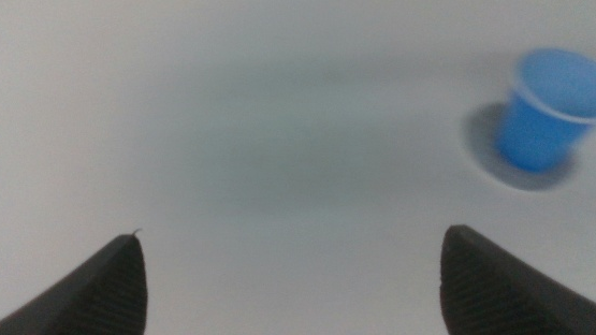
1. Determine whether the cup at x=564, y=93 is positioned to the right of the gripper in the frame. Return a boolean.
true
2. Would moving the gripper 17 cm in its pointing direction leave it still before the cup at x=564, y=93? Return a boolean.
true
